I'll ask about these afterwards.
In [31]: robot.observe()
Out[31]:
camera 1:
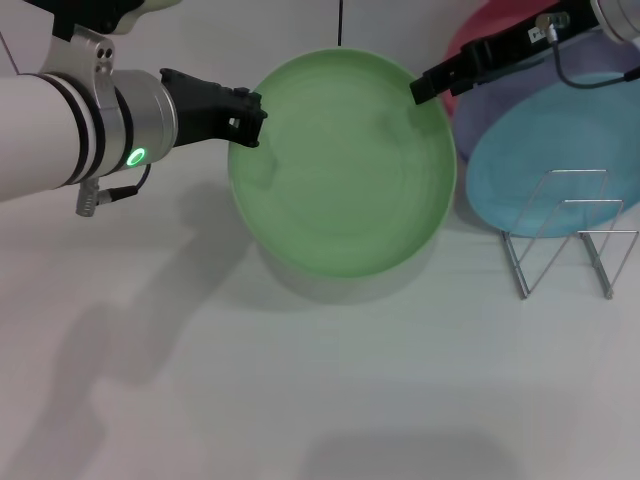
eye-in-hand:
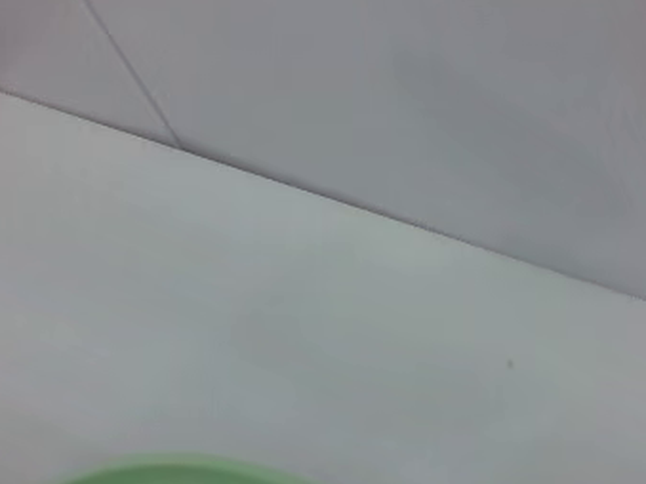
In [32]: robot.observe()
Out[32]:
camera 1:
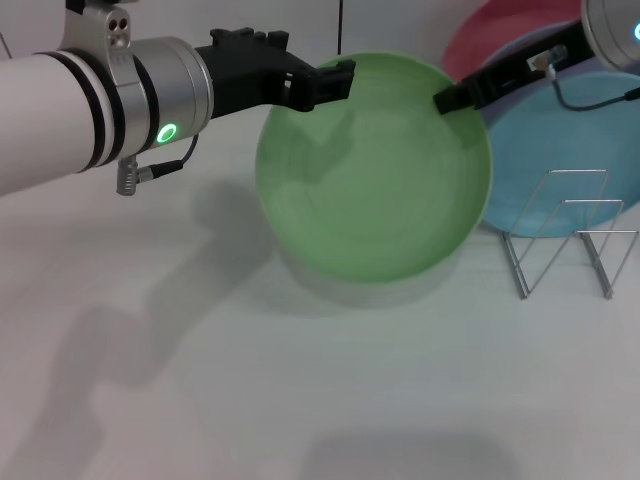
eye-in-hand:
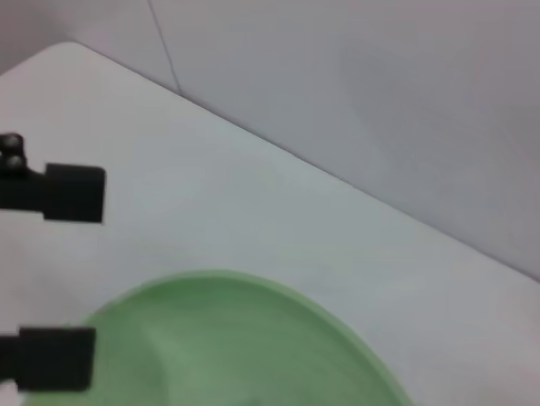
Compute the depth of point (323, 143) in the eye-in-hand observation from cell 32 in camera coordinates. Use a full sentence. Point (323, 143) in the eye-in-hand observation from cell 32 appears at a camera distance of 512 mm.
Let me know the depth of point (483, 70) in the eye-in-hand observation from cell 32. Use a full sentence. In camera coordinates, point (483, 70) in the eye-in-hand observation from cell 32 has a depth of 346 mm.
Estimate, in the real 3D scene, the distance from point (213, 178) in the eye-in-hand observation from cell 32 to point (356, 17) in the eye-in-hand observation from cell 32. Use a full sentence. The real-world distance between point (213, 178) in the eye-in-hand observation from cell 32 and point (356, 17) in the eye-in-hand observation from cell 32 is approximately 212 mm.
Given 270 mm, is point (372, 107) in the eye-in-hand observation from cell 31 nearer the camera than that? No.
